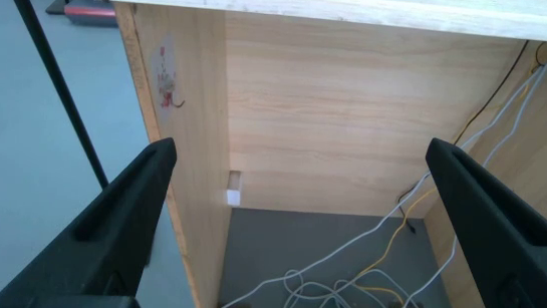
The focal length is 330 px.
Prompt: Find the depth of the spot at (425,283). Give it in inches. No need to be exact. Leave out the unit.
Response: 42

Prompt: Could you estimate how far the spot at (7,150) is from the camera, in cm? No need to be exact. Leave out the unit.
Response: 146

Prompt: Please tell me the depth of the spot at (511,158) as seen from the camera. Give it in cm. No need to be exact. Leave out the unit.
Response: 85

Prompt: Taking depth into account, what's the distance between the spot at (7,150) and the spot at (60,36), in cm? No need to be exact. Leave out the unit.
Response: 91

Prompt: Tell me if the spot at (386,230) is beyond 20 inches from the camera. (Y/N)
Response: Y

